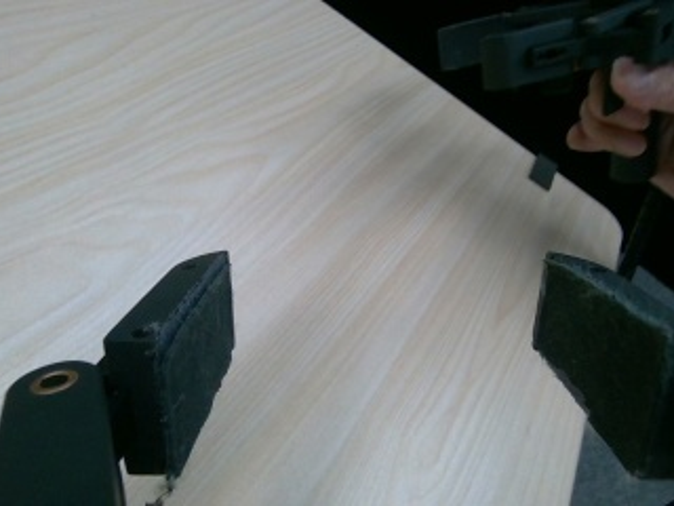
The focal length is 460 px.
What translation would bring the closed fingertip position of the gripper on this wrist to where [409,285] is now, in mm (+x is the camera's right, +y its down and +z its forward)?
(29, 11, 145)

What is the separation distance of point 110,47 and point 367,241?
202 mm

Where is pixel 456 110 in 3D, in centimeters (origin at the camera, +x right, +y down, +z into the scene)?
(10.5, -12.5, 40.0)

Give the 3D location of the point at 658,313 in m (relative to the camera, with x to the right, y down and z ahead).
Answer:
(0.051, 0.010, 0.072)

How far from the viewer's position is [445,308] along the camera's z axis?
10.15 inches

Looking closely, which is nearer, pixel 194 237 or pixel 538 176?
pixel 194 237

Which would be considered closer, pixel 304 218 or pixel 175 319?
pixel 175 319

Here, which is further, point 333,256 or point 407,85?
point 407,85

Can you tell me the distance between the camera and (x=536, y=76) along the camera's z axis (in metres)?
0.212

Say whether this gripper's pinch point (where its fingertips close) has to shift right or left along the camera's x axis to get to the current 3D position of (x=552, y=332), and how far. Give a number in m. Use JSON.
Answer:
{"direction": "right", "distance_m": 0.033}

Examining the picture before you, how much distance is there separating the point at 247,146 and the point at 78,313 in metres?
0.137

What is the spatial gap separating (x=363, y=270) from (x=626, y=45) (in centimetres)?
16.3

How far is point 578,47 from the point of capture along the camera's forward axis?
0.678 ft

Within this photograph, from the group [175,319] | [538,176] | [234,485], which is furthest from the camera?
[538,176]

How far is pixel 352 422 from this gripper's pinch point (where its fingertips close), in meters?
0.108

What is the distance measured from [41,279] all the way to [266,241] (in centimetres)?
10.1

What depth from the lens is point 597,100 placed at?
0.838 ft

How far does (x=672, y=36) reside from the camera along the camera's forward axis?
0.669ft

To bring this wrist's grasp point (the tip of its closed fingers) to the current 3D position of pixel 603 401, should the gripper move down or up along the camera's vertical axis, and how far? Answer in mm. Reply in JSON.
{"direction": "down", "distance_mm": 19}

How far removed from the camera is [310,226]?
0.846 feet

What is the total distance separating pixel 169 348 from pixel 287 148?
0.234 metres

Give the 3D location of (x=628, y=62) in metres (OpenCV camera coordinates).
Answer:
(0.142, -0.093, 0.218)

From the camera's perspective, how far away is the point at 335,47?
38.8 centimetres

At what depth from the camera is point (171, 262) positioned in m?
0.214

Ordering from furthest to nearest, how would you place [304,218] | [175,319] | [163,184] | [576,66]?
[304,218] → [163,184] → [576,66] → [175,319]

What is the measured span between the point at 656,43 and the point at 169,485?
0.872 feet

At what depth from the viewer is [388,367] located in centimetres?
22.1
